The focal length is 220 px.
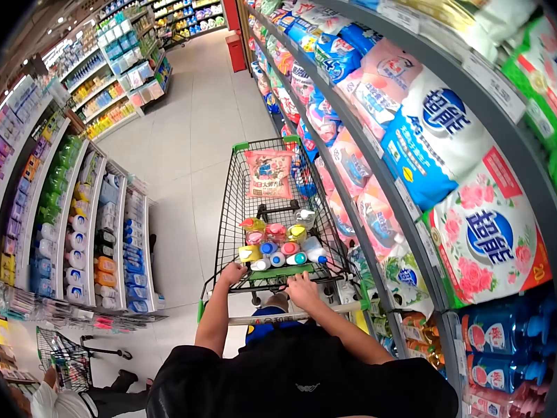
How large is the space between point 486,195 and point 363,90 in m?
0.391

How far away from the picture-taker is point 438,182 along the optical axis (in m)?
0.313

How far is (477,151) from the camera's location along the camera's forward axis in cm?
21.7

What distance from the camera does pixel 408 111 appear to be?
34.3cm

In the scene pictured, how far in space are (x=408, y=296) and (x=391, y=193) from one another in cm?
29.3

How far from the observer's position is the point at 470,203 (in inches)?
9.02

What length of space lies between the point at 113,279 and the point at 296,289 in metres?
1.114

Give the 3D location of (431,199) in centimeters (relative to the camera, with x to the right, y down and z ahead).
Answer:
(30.8, -2.4, 35.4)

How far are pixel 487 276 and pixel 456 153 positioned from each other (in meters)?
0.208

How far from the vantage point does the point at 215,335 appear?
437 mm

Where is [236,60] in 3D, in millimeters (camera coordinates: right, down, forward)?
(-602, -2035, 2395)

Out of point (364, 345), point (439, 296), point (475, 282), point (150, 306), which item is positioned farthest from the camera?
point (150, 306)

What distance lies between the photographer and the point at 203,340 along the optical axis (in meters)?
0.409

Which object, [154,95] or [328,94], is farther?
[154,95]

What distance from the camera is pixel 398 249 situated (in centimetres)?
52.6

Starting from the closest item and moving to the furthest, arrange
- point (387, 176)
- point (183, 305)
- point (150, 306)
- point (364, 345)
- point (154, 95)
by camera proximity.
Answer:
point (364, 345) → point (387, 176) → point (150, 306) → point (183, 305) → point (154, 95)

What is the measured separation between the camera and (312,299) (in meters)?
0.547

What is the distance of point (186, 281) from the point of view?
1475 mm

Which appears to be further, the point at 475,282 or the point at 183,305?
the point at 183,305

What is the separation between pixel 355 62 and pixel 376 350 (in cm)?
77.1

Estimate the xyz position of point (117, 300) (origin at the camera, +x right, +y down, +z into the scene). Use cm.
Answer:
(-95.2, 51.4, 91.3)

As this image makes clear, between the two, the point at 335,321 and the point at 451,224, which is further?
the point at 335,321

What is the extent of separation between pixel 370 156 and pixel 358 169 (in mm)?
178
